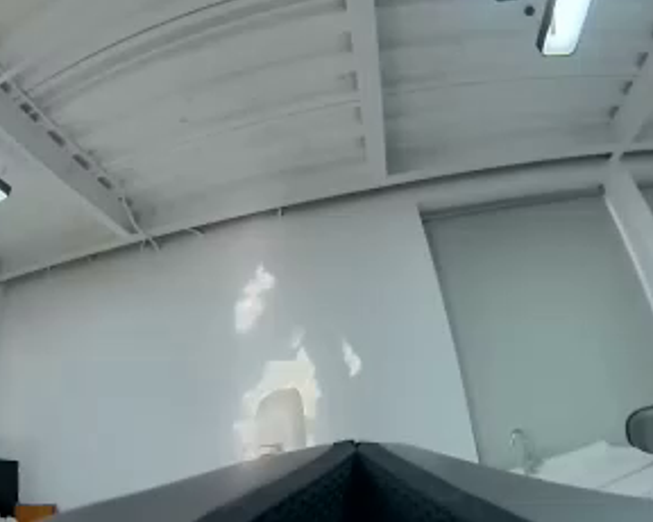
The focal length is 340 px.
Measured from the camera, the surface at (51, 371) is 2.34 metres away.
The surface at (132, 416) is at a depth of 2.06 metres.
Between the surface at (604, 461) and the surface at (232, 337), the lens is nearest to the surface at (604, 461).
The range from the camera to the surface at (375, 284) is 2.14 metres.
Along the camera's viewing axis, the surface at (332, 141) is 2.20 metres out.
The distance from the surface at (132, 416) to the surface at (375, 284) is 1.87 metres.
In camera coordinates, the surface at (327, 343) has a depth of 2.04 metres.
